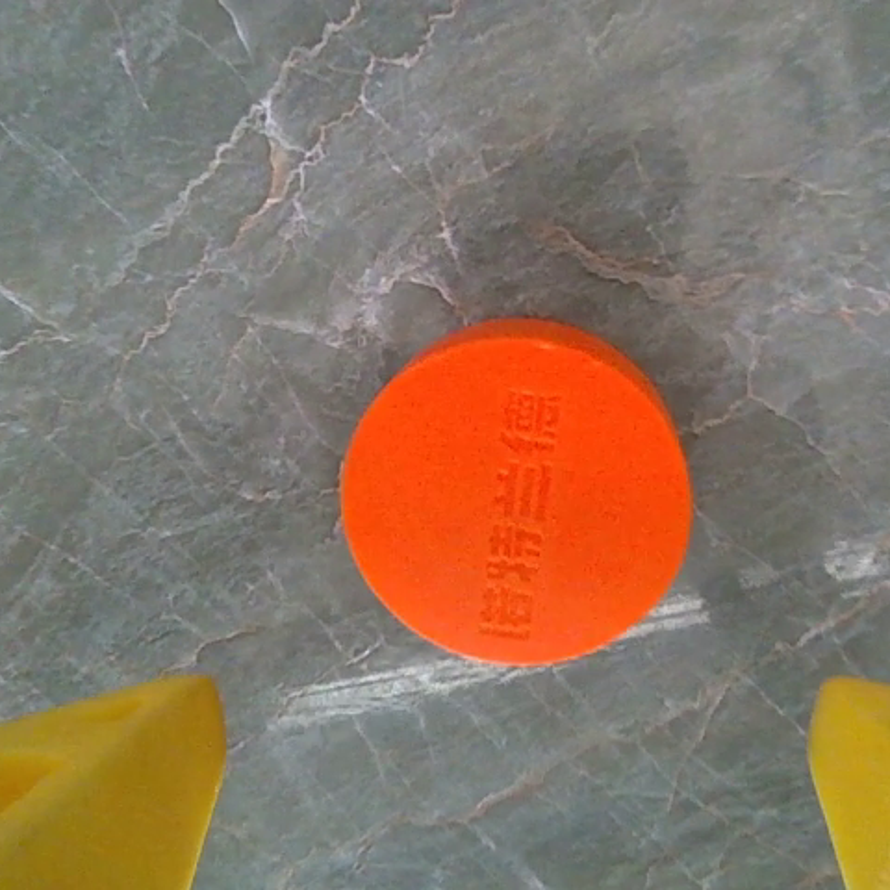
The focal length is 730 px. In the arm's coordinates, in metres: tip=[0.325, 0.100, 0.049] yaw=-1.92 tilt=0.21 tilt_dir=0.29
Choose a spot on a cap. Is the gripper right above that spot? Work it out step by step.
Cap: at (516, 486)
Where the gripper would land: (531, 644)
Gap right in the image: about -0.003 m
Gap up in the image: about 0.025 m
Image right, in the arm's axes = (cos(yaw), sin(yaw)) = (cos(-1.92), sin(-1.92)) = (-0.342, -0.940)
Image up, in the arm's axes = (-sin(yaw), cos(yaw)) = (0.940, -0.342)
Move = gap right * image right + gap up * image up = -0.003 * (-0.342, -0.940) + 0.025 * (0.940, -0.342) = (0.025, -0.006) m
Goal = tip + move = (0.325, 0.100) + (0.025, -0.006) = (0.350, 0.094) m
Distance to move = sqrt(0.025^2 + (-0.006)^2) = 0.026 m
Lined up (within 0.02 m)? 0.026 >= 0.02, so no
